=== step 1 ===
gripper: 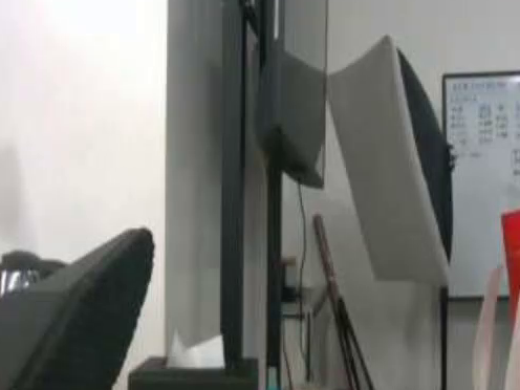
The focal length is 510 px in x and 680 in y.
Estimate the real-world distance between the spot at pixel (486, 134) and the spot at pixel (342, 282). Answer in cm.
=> 113.8 centimeters
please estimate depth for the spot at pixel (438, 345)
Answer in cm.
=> 305.1 centimeters
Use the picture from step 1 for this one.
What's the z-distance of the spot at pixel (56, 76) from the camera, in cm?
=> 100.6 centimeters
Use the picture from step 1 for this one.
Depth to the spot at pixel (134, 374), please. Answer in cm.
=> 83.0 centimeters
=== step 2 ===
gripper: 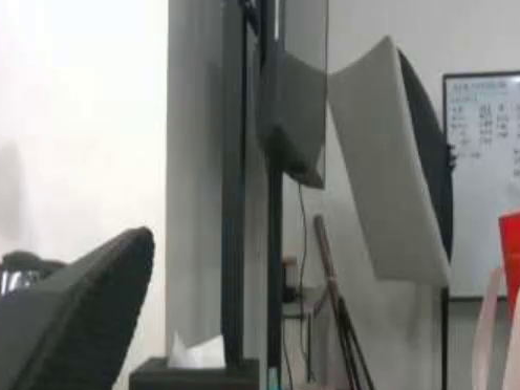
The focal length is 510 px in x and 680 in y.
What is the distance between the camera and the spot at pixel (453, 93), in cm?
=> 264.0 centimeters
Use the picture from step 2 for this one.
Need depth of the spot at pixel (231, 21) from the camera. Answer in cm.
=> 107.6 centimeters
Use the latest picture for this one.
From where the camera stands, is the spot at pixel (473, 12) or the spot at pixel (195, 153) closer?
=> the spot at pixel (195, 153)
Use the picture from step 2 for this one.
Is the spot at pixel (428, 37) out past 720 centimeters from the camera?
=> nope
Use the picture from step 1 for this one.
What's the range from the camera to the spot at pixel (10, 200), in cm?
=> 101.0 centimeters
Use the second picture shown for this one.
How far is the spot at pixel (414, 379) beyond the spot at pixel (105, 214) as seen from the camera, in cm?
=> 212.8 centimeters
